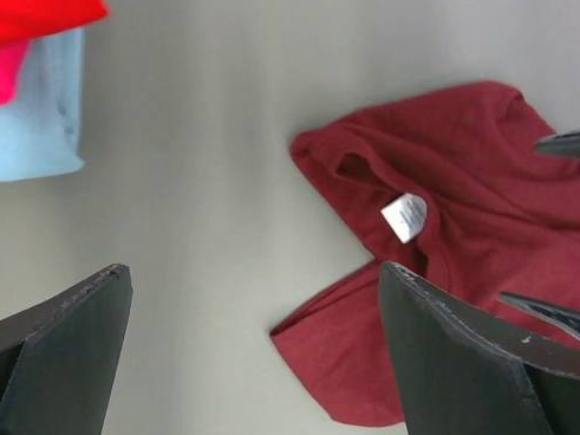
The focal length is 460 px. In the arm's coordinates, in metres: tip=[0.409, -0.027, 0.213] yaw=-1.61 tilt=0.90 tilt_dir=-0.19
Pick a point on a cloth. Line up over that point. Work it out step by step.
Cloth: pixel (522, 221)
Where the gripper would land: (209, 246)
Gap right in the picture ≈ 0.232 m
Gap up in the picture ≈ 0.016 m
Picture right, in the arm's axes = (cos(yaw), sin(yaw)) = (cos(-1.61), sin(-1.61)) = (-0.039, -0.999)
Picture up, in the arm's axes = (-sin(yaw), cos(yaw)) = (0.999, -0.039)
Move = gap right × picture right + gap up × picture up = 0.232 × (-0.039, -0.999) + 0.016 × (0.999, -0.039) = (0.007, -0.232) m
New position = tip + move = (0.409, -0.027) + (0.007, -0.232) = (0.416, -0.259) m
Distance to move = √(0.007² + (-0.232)²) = 0.232 m
Lined up to begin with (within 0.02 m)? 0.232 ≥ 0.02, so no
